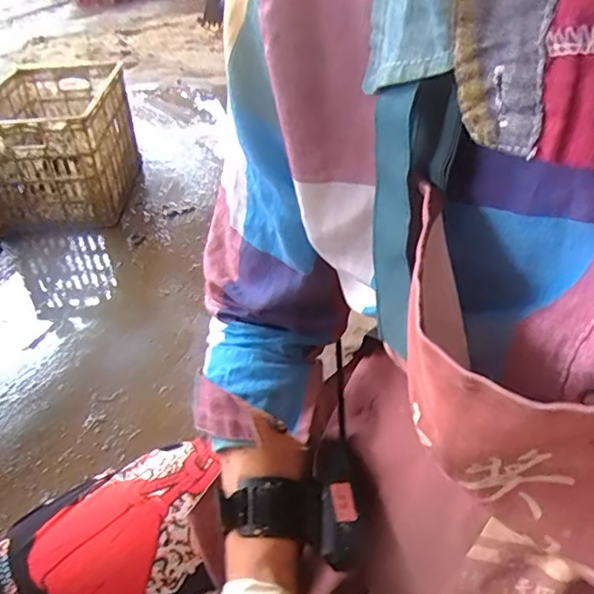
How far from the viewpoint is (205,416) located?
34.8cm

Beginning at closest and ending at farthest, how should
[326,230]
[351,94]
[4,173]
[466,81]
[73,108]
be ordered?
[466,81] < [351,94] < [326,230] < [4,173] < [73,108]

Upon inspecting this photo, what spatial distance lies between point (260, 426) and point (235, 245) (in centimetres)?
11.5

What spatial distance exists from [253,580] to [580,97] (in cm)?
27.4

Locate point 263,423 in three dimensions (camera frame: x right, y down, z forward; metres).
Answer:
(-0.020, 0.073, 0.306)

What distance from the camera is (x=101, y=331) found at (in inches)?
45.69

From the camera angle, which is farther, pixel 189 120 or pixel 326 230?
pixel 189 120

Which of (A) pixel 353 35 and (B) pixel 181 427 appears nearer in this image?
(A) pixel 353 35

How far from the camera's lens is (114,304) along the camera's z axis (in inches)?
50.81

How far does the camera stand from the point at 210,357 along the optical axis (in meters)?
0.376

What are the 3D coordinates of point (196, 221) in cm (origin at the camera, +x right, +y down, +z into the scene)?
(-28.8, -21.2, 153.0)

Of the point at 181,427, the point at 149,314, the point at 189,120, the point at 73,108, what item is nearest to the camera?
the point at 181,427

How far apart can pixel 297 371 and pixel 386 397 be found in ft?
0.211

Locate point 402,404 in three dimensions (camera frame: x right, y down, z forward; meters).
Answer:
(0.068, 0.070, 0.347)

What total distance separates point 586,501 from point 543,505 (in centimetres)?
1.5

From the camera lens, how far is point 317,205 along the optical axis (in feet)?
0.800

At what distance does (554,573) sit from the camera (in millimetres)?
251

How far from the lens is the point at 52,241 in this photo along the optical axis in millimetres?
1492

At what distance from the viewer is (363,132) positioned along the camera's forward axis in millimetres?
228

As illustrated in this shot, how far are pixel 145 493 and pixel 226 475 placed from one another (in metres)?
0.105

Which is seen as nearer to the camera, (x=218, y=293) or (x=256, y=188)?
(x=256, y=188)

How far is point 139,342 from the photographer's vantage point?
113.2 centimetres
